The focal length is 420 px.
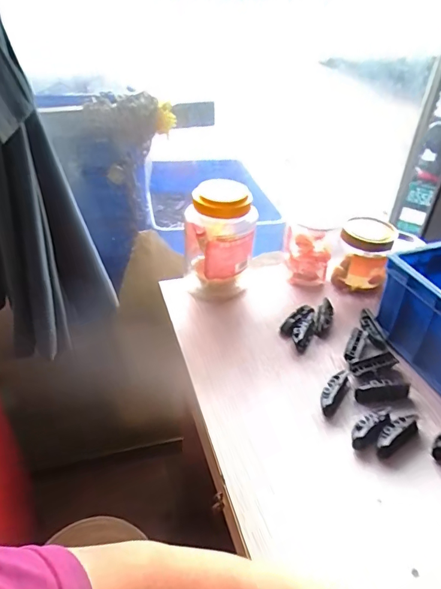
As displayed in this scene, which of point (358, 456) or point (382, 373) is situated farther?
point (382, 373)

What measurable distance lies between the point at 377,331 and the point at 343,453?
0.686ft

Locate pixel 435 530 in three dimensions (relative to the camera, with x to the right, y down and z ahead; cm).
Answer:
(20.9, 22.9, 40.7)

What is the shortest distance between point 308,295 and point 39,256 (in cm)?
45.1

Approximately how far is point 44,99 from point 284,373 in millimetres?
792

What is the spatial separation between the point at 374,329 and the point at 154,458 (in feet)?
2.94

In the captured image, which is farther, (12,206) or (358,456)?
(12,206)

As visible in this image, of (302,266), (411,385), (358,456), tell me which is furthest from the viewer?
(302,266)

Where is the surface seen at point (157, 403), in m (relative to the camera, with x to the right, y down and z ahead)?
(-0.186, 0.326, 1.249)

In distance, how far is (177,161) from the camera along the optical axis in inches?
67.85

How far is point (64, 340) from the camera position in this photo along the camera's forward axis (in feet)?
2.80

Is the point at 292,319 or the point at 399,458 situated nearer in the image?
the point at 399,458

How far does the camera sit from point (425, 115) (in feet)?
2.77

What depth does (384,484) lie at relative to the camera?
1.446ft

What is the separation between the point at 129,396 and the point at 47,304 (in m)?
0.56

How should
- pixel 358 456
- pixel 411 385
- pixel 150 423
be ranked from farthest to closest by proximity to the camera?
pixel 150 423 → pixel 411 385 → pixel 358 456

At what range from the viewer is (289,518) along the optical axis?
1.340 feet

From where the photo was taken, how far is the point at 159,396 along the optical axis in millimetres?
1240

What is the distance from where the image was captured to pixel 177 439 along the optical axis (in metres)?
1.26

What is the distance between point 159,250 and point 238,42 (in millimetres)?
519

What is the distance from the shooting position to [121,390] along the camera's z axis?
1.25m

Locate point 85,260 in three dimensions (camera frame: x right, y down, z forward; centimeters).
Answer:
(-22.8, -5.7, 71.0)

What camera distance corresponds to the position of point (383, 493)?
17.12 inches
